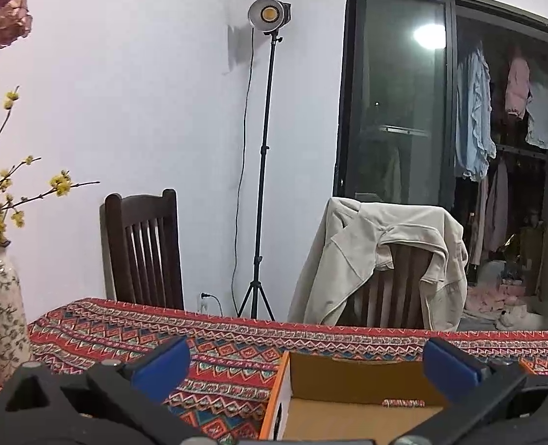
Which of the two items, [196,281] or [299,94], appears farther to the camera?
[299,94]

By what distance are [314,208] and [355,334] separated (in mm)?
1293

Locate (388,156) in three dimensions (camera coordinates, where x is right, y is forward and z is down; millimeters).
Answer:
(663, 2061, -396)

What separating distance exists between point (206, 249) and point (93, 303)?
0.897 metres

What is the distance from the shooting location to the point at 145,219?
103.1 cm

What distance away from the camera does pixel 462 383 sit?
0.096 meters

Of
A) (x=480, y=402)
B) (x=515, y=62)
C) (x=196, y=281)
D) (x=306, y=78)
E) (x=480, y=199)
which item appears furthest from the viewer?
(x=480, y=199)

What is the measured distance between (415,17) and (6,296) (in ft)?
7.815

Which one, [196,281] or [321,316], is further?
[196,281]

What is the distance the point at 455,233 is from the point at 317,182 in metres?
0.889

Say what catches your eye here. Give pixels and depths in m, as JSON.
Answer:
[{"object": "floral vase", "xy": [2, 316], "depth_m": 0.367}]

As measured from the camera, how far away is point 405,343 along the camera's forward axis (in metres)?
0.621

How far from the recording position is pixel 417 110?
1996 millimetres

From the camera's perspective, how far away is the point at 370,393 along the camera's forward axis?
0.430 meters

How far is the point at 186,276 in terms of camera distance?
4.608 feet

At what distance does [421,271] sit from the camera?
119.6 centimetres

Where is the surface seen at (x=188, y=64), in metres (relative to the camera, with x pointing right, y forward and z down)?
(-0.332, 1.277, -0.599)

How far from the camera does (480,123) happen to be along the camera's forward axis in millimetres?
2334
